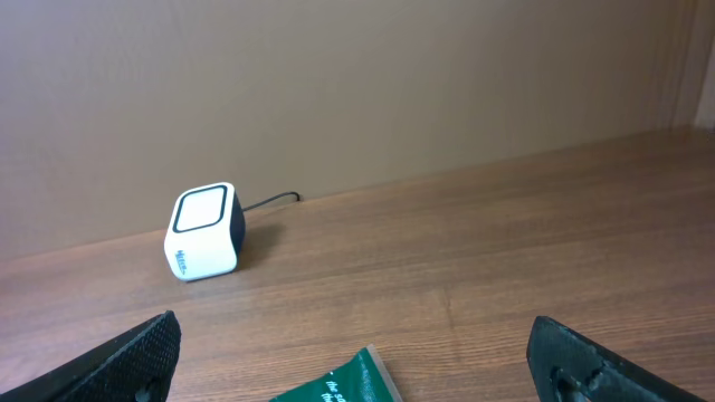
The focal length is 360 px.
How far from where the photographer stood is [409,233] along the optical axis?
46.9cm

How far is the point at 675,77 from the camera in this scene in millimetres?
547

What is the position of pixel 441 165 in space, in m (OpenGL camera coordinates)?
(0.147, 0.057, -0.610)

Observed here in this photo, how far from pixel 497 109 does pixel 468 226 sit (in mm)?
224

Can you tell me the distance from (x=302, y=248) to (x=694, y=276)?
410 millimetres

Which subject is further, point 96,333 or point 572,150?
point 572,150

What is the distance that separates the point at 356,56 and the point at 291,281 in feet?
1.10

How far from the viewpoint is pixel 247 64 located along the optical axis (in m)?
0.54

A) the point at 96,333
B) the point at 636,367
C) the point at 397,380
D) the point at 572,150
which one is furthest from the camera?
the point at 572,150

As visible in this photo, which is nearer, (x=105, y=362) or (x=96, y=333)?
(x=105, y=362)

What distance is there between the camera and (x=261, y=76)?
544mm

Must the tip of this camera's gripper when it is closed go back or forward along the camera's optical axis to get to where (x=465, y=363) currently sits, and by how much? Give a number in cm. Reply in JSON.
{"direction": "forward", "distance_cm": 19.0}

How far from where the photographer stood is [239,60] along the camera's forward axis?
0.54 metres

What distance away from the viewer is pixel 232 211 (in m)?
0.50

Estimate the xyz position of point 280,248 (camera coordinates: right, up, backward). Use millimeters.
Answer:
(-102, -68, -507)

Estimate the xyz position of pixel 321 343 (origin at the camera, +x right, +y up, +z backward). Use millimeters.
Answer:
(-31, -134, -336)

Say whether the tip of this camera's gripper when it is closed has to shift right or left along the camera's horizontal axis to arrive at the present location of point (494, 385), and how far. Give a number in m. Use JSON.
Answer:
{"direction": "right", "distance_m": 0.103}

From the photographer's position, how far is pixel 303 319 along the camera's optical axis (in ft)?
1.21

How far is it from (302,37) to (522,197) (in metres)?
0.38

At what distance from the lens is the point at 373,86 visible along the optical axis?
55.2 centimetres

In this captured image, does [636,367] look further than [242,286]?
No

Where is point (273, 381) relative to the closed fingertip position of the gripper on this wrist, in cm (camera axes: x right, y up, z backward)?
(-6.9, -12.1, -21.4)

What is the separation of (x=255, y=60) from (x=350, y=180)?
0.24 m

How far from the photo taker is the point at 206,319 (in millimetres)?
401

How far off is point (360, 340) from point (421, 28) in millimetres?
427

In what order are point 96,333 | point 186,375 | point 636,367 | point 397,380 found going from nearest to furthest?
1. point 636,367
2. point 397,380
3. point 186,375
4. point 96,333

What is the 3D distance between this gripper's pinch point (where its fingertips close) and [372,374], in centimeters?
19.8
